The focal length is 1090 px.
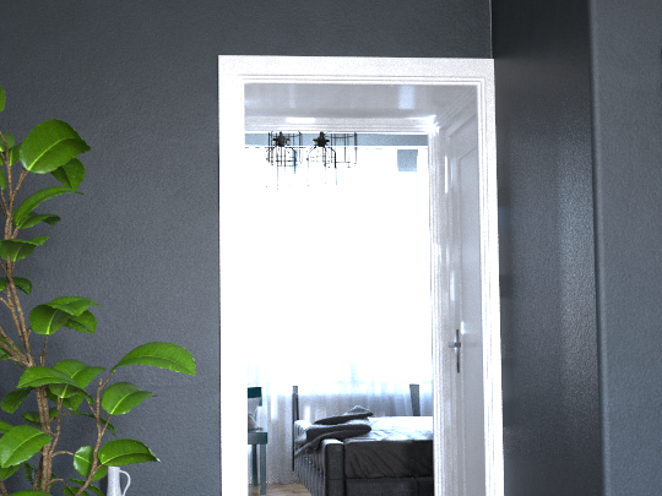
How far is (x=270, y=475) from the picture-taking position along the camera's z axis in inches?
345

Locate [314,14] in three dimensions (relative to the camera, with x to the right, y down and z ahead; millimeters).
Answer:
(-70, -964, 4519)

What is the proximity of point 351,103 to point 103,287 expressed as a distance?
5.01 ft

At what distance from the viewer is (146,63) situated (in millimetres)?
4414

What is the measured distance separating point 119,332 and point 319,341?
4741 mm

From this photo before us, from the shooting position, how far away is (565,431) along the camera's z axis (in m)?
3.65

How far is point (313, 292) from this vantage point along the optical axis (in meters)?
8.94

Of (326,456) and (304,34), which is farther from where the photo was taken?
(326,456)

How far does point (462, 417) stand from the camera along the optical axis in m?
5.17

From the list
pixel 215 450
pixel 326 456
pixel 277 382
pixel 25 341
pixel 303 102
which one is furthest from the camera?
pixel 277 382

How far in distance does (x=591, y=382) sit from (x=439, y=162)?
2.22m

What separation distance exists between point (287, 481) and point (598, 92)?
5.99 m

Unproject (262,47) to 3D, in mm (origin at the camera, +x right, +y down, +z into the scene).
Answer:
(-280, -823, 4478)

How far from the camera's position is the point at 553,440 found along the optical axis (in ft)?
12.4

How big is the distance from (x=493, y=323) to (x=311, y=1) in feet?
4.99

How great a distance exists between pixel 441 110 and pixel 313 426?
2.20 meters

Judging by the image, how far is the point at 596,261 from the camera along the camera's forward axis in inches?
133

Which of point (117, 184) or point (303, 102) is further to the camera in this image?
point (303, 102)

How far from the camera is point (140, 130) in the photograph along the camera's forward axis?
438 cm

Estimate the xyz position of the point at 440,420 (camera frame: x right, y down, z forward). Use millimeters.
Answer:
(539, 851, 5344)

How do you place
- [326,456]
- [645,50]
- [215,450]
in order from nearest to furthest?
[645,50] → [215,450] → [326,456]

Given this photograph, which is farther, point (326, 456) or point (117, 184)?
point (326, 456)

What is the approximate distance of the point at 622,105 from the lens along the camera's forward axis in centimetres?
344
